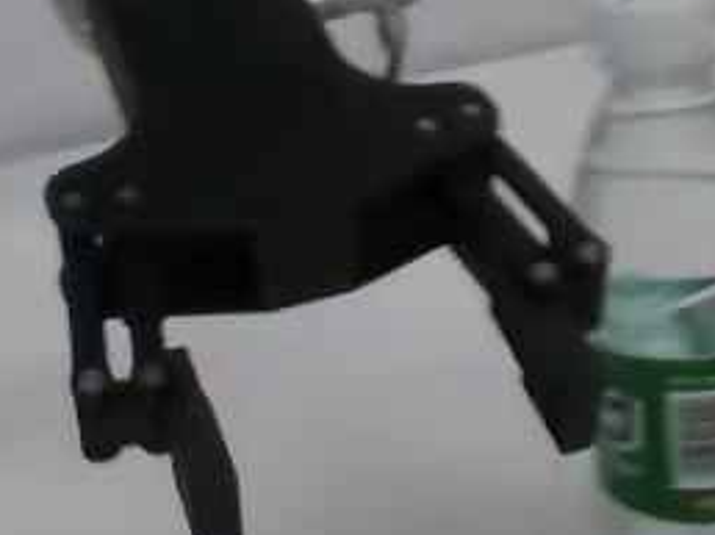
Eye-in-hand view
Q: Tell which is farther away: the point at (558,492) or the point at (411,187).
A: the point at (558,492)
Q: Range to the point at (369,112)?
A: 35.0 centimeters
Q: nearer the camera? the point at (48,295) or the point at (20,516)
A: the point at (20,516)
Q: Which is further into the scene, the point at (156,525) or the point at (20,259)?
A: the point at (20,259)
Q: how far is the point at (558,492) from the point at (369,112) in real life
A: 22.8 centimeters
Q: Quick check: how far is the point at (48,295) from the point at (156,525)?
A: 18.8 centimeters
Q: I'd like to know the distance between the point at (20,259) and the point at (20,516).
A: 20.8 centimeters
